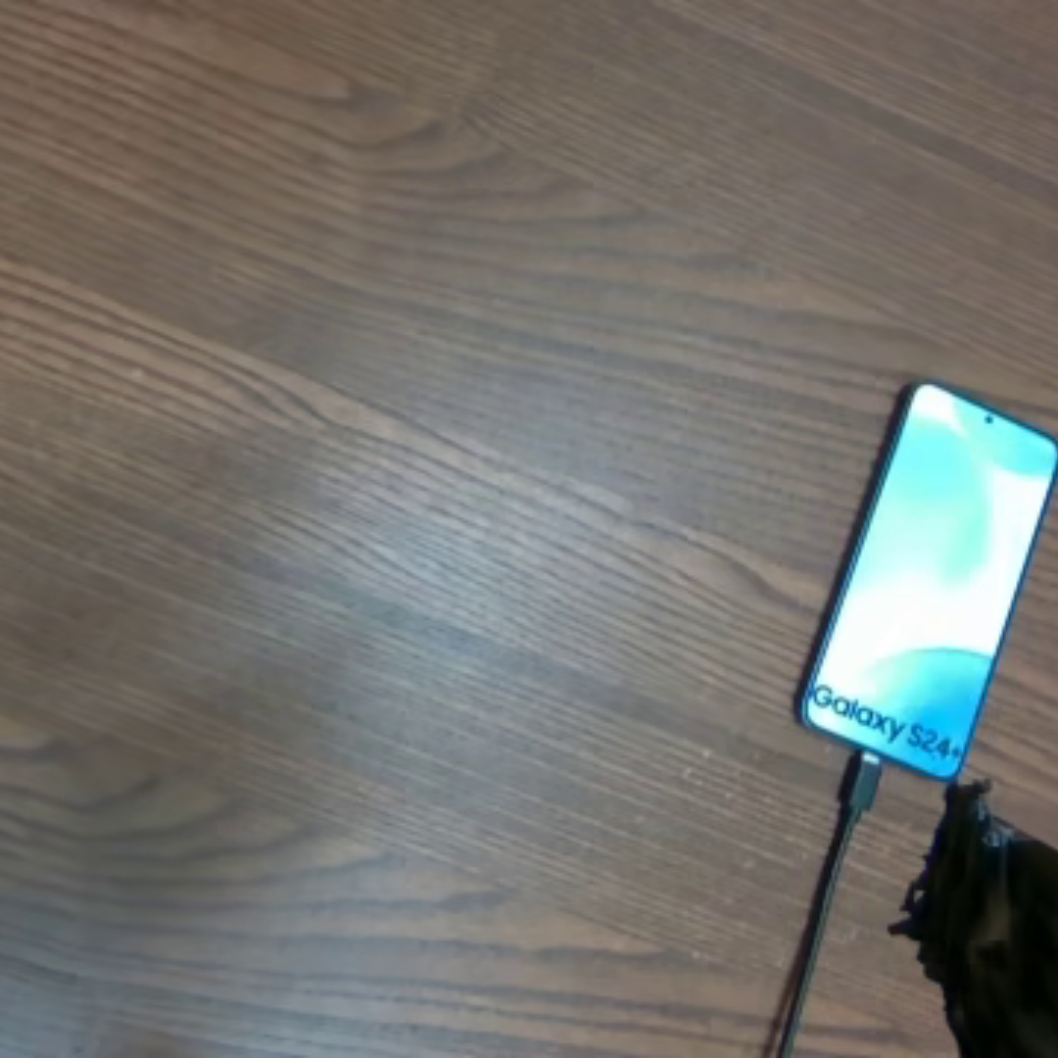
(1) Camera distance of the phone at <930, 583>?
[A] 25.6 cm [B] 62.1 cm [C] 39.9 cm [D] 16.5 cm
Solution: C
